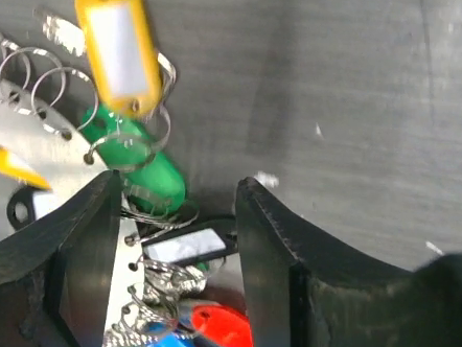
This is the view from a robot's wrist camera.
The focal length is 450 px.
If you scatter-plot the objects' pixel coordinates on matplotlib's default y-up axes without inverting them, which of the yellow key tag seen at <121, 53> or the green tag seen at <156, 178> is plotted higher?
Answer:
The green tag
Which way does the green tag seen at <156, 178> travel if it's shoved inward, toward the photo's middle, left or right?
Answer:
Right
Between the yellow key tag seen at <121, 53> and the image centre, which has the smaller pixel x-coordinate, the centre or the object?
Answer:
The object
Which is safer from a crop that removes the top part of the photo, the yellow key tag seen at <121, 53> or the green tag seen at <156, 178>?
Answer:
The green tag
